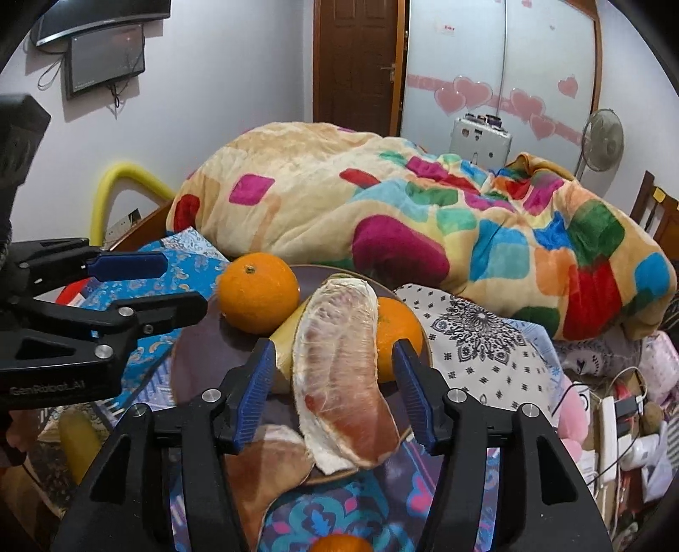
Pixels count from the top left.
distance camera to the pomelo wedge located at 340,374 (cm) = 13.3
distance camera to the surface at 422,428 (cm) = 7.0
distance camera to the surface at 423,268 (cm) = 36.3
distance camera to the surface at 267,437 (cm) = 10.4
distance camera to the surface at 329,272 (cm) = 25.4
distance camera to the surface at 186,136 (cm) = 116.4
